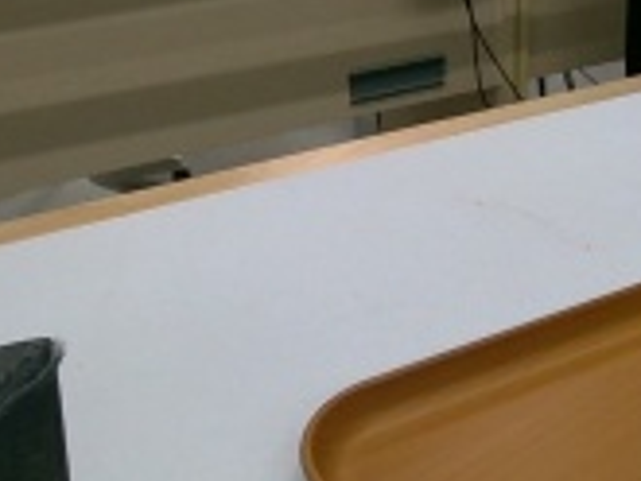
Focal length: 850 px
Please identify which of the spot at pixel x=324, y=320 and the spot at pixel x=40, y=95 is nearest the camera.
Looks like the spot at pixel x=324, y=320.
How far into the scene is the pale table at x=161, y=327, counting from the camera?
About 32.4 cm from the camera.
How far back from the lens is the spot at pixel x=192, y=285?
Looks like 35.5 cm.
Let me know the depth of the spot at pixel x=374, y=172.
I'd estimate 46.3 cm.
